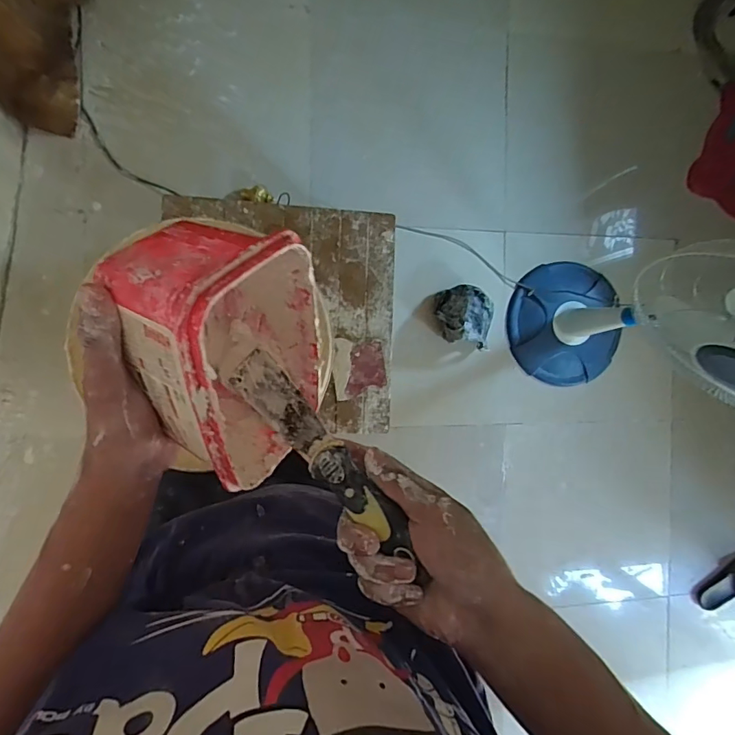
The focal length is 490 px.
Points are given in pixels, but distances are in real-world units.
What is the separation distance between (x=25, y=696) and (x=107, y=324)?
220mm

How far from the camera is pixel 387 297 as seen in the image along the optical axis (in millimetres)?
1006

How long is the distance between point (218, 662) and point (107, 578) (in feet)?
0.334

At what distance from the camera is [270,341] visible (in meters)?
0.358

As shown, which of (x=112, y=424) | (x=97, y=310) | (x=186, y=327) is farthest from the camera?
(x=112, y=424)

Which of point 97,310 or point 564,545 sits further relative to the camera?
point 564,545

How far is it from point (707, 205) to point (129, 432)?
1809 millimetres

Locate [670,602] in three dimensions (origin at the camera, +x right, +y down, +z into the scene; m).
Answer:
(1.113, 0.864, 1.796)

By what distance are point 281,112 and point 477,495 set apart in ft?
4.251

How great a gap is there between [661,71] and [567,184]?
1.469 feet

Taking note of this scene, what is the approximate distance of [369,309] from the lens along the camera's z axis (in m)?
1.000

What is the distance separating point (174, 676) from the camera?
271 mm

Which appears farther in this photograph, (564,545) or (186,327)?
(564,545)

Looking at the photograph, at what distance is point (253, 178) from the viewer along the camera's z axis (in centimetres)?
139.3

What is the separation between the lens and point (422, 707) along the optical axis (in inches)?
10.41

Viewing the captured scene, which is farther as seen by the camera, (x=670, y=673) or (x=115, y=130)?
(x=670, y=673)

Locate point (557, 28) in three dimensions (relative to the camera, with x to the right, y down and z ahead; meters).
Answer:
(0.658, -1.175, 1.697)

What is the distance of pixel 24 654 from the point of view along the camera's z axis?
0.287 meters

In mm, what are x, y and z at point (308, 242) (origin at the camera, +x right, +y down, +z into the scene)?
(-118, -250, 983)

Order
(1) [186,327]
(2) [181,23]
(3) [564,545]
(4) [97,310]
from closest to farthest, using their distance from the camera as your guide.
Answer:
(1) [186,327] → (4) [97,310] → (2) [181,23] → (3) [564,545]

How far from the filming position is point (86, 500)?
306 millimetres

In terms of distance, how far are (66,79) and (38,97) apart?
0.091m

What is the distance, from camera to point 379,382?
1.005m
